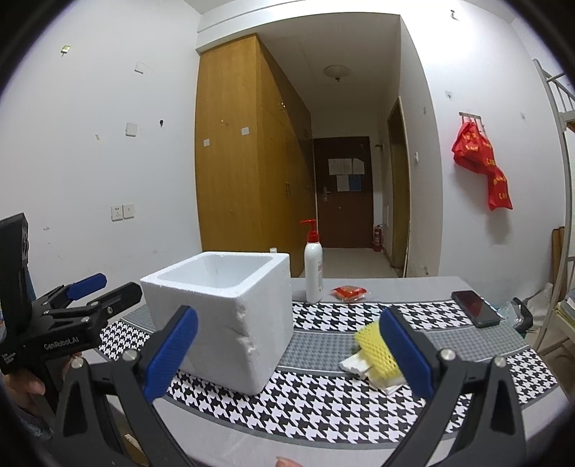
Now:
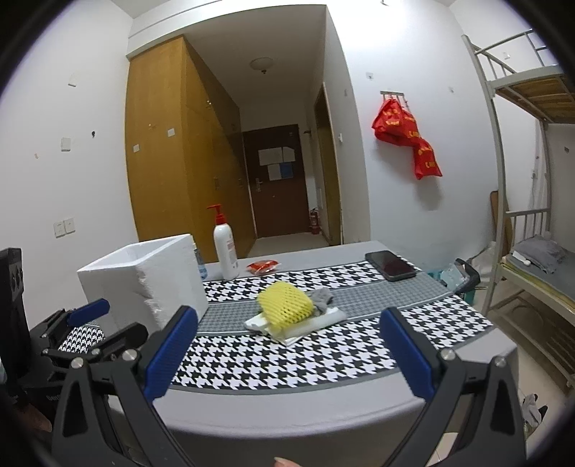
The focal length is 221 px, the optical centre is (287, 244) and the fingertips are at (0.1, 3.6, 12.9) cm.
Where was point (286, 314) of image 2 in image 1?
[394, 362]
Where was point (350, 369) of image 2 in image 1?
[448, 424]
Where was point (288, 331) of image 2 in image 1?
[392, 379]
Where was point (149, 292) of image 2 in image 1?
[246, 329]
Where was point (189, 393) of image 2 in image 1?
[278, 443]
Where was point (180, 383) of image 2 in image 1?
[264, 429]
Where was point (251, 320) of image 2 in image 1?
[348, 361]
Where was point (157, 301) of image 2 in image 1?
[252, 339]
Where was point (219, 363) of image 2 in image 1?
[312, 409]
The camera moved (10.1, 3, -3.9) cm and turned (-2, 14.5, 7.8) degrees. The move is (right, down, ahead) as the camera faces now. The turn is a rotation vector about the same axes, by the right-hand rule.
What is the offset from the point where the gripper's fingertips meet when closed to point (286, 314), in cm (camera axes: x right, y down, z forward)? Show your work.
In image 1: (394, 362)
Lens distortion: too large to triangulate
Depth: about 31.4 cm
Right of the camera: about -0.3 cm
Down from the camera: about 10.2 cm
Offset = (right, down, depth) - fingertips = (-0.3, 10.2, 31.4) - (0.1, 3.6, 12.9) = (-0.4, 6.6, 18.5) cm
Between the fingers? no
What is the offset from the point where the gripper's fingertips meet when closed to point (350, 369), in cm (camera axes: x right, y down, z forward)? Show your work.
In image 1: (448, 424)
Lens distortion: too large to triangulate
Depth: about 23.8 cm
Right of the camera: about 7.9 cm
Down from the camera: about 15.8 cm
Offset = (right, down, depth) - fingertips = (7.9, 15.8, 23.8) - (0.1, 3.6, 12.9) = (7.8, 12.2, 10.9) cm
Between the fingers? no
